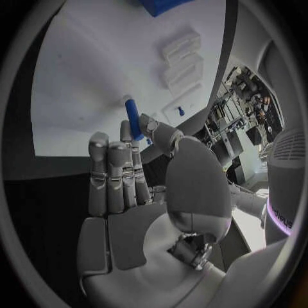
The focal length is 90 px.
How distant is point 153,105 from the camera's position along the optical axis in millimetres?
175

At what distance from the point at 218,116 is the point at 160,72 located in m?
1.53

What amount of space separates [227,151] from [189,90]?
56.03 inches

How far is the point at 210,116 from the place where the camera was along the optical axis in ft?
3.48

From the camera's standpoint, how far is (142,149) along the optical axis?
411 mm

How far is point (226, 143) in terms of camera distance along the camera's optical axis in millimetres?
995

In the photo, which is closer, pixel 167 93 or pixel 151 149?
pixel 167 93

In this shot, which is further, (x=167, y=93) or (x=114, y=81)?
(x=167, y=93)

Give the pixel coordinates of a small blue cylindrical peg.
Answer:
[132, 118]

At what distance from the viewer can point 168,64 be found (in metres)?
0.10

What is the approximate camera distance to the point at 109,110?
132 millimetres

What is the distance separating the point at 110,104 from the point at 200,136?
58.87 inches

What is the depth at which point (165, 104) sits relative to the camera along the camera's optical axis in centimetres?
18.6

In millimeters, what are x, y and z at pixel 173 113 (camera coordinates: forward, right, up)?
(228, 62, 91)

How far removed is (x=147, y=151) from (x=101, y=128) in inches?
13.45

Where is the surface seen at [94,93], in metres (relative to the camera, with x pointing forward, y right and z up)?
(0.091, -0.078, 0.066)

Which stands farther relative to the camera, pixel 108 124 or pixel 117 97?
pixel 108 124

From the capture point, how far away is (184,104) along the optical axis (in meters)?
0.21
